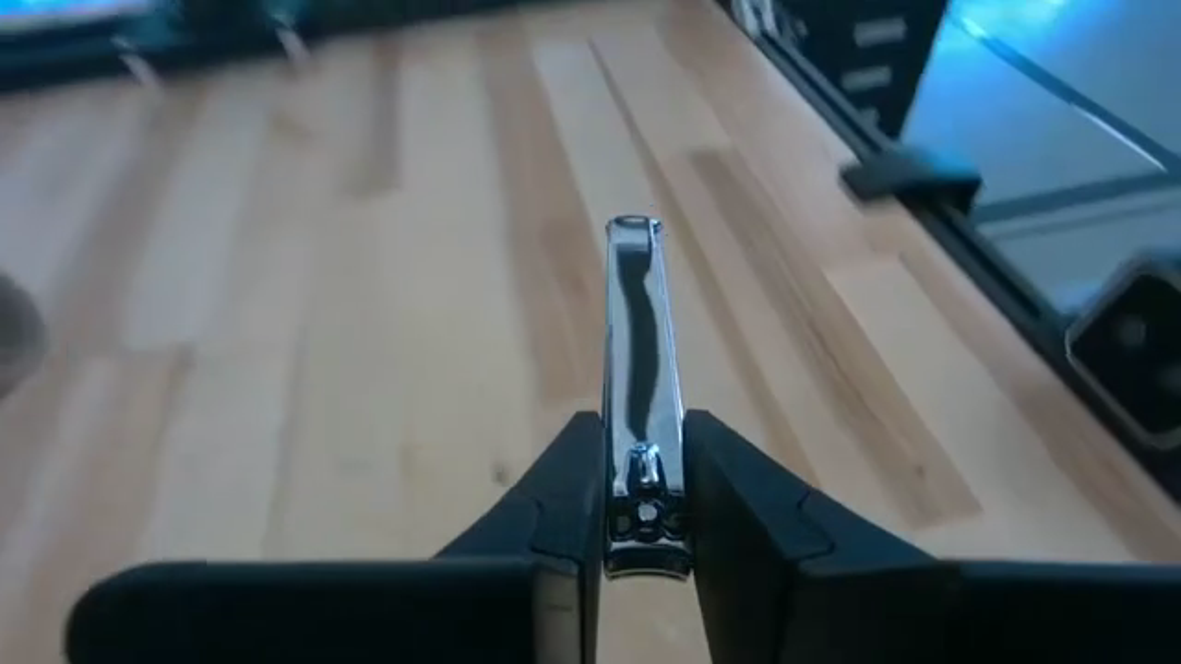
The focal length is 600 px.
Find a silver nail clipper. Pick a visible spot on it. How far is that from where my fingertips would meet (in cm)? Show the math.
Where the fingertips would meet: at (649, 442), depth ≈ 11.0 cm
Silver nail clipper: at (633, 360), depth ≈ 11.2 cm
Forward = object depth - fingertip depth = 11.2 - 11.0 = 0.2 cm
Right of the fingertips ≈ -0.3 cm
Down from the fingertips ≈ -1.5 cm
Total distance = √(forward² + right² + down²) = √(0.2² + (-0.3)² + (-1.5)²) = 1.5 cm
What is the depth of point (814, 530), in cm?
6.4
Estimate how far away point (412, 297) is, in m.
0.259
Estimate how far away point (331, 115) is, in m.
0.371
